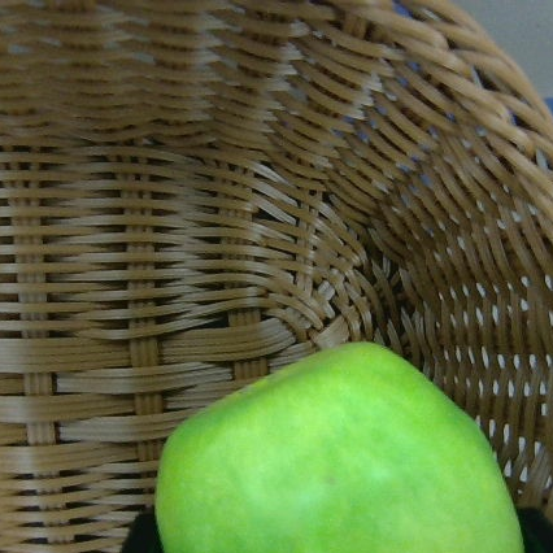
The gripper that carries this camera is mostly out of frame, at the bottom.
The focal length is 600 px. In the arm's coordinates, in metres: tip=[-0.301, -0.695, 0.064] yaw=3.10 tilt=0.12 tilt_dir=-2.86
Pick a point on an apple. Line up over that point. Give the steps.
Apple: pixel (332, 493)
Where the gripper would land: (335, 528)
Error right in the image ≈ -0.006 m
Error up in the image ≈ 0.023 m
Image right, in the arm's axes = (cos(yaw), sin(yaw)) = (cos(3.10), sin(3.10)) = (-0.999, 0.042)
Image up, in the arm's axes = (-sin(yaw), cos(yaw)) = (-0.042, -0.999)
Move = error right × image right + error up × image up = -0.006 × (-0.999, 0.042) + 0.023 × (-0.042, -0.999) = (0.005, -0.023) m
Goal = tip + move = (-0.301, -0.695) + (0.005, -0.023) = (-0.296, -0.718) m
Distance to move = √(0.005² + (-0.023)²) = 0.024 m
Lined up to begin with (within 0.02 m)? 0.024 ≥ 0.02, so no
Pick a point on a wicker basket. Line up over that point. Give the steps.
Wicker basket: pixel (142, 204)
Where the gripper would land: (335, 528)
Error right in the image ≈ -0.053 m
Error up in the image ≈ 0.090 m
Image right, in the arm's axes = (cos(yaw), sin(yaw)) = (cos(3.10), sin(3.10)) = (-0.999, 0.042)
Image up, in the arm's axes = (-sin(yaw), cos(yaw)) = (-0.042, -0.999)
Move = error right × image right + error up × image up = -0.053 × (-0.999, 0.042) + 0.090 × (-0.042, -0.999) = (0.049, -0.092) m
Goal = tip + move = (-0.301, -0.695) + (0.049, -0.092) = (-0.252, -0.787) m
Distance to move = √(0.049² + (-0.092)²) = 0.104 m
Lined up to begin with (within 0.02 m)? 0.104 ≥ 0.02, so no
